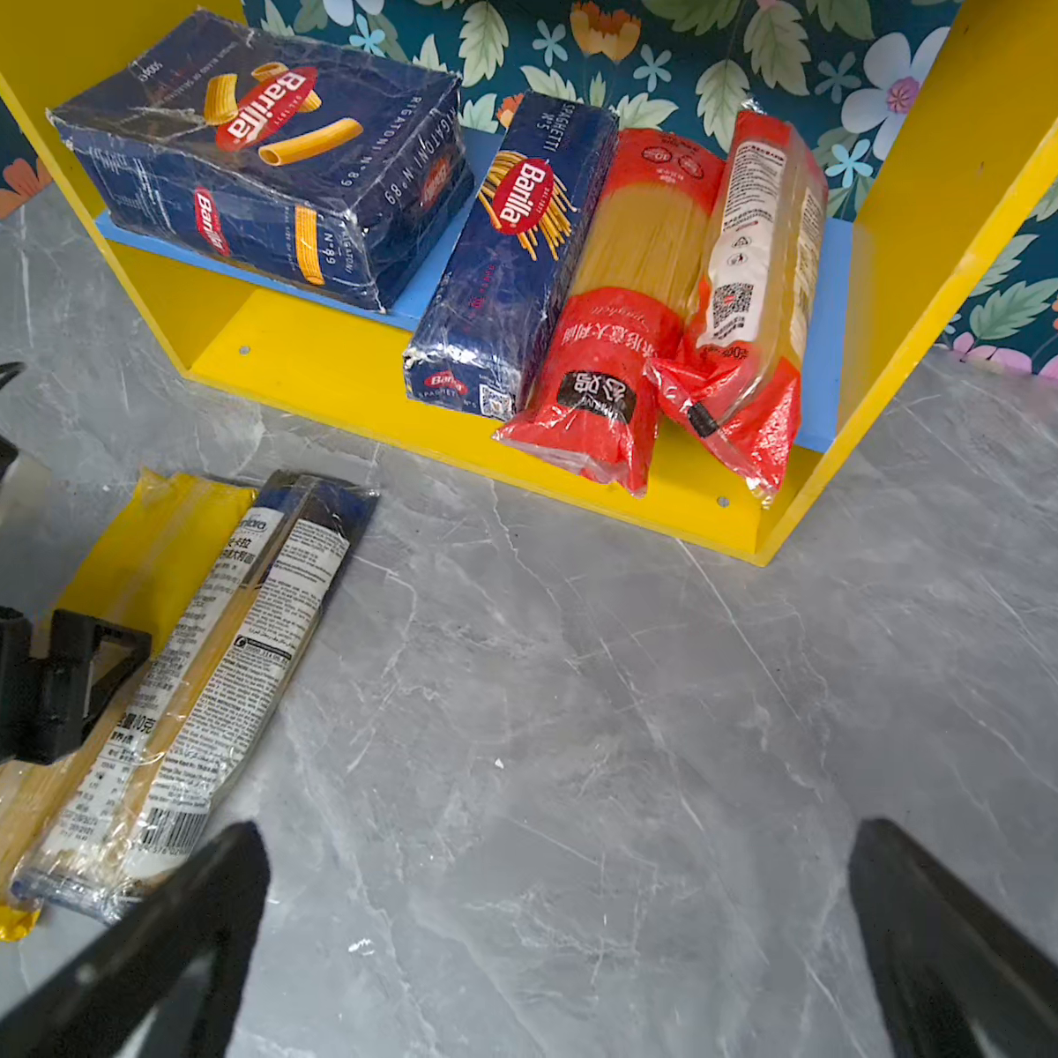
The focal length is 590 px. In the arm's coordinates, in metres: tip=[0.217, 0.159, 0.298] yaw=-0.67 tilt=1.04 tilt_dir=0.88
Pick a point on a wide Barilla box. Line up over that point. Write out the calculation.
Wide Barilla box: pixel (279, 152)
Where the gripper would land: (539, 898)
Offset right in the image ≈ -0.149 m
Offset up in the image ≈ 0.333 m
Image right, in the arm's axes = (cos(yaw), sin(yaw)) = (cos(-0.67), sin(-0.67)) = (0.784, -0.621)
Image up, in the arm's axes = (-sin(yaw), cos(yaw)) = (0.621, 0.784)
Move = offset right · image right + offset up · image up = -0.149 · (0.784, -0.621) + 0.333 · (0.621, 0.784) = (0.090, 0.354) m
Goal = tip + move = (0.217, 0.159) + (0.090, 0.354) = (0.307, 0.513) m
Length of the move = √(0.090² + 0.354²) = 0.365 m
Already lined up (within 0.02 m)? 0.365 ≥ 0.02, so no
